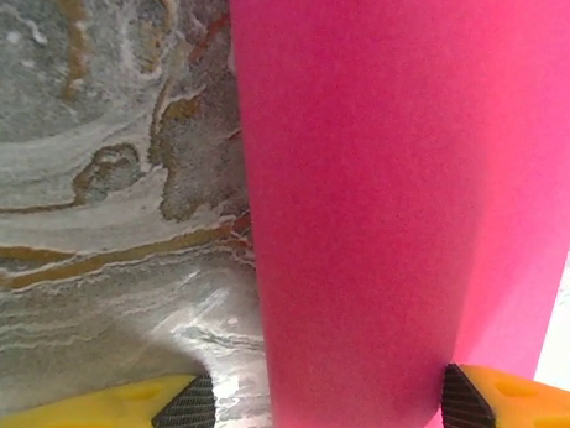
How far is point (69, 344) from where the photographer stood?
0.255 ft

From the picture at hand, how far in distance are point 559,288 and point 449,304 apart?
52 mm

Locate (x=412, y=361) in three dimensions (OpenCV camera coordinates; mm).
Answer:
(26, 30, 98)

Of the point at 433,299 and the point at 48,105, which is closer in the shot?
the point at 48,105

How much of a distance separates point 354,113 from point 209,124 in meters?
0.021

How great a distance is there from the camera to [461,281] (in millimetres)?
95

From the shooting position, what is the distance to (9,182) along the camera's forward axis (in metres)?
0.064

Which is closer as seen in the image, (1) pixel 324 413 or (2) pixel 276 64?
(2) pixel 276 64

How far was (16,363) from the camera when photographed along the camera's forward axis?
7.6 cm

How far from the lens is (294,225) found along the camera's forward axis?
0.079 meters

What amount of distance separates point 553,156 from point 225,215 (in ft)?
0.223

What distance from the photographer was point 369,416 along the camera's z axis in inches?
3.99

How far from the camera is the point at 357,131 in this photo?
0.236ft

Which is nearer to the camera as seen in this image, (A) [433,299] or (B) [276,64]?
(B) [276,64]

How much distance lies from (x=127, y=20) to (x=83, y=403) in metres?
0.055

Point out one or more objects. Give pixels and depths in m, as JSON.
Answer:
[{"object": "pink paper", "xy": [409, 157], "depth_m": 0.076}]

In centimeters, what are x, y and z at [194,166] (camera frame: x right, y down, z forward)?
(-1.3, -0.7, 7.2)

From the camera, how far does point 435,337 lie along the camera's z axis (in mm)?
98
